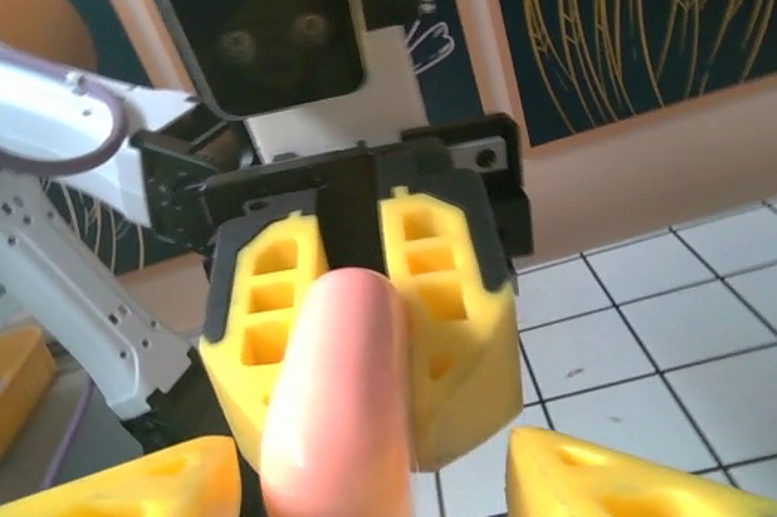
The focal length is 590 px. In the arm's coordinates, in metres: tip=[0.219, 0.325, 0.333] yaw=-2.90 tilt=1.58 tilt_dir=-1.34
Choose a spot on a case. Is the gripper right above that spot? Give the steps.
Case: at (334, 434)
Spot straight below the gripper: (369, 463)
Gap right in the picture: about -0.001 m
Gap up in the picture: about -0.008 m (as if seen from straight overhead; perspective puts the point's pixel above the landing spot)
Picture right, in the arm's axes = (cos(yaw), sin(yaw)) = (cos(-2.90), sin(-2.90)) = (-0.971, -0.239)
Picture up, in the arm's axes = (-sin(yaw), cos(yaw)) = (0.239, -0.971)
Move = gap right * picture right + gap up * picture up = -0.001 * (-0.971, -0.239) + (-0.008) * (0.239, -0.971) = (-0.001, 0.008) m
Target = tip + move = (0.219, 0.325) + (-0.001, 0.008) = (0.218, 0.333) m
Distance to move = sqrt((-0.001)^2 + 0.008^2) = 0.008 m
Lined up (within 0.02 m)? 0.008 < 0.02, so yes
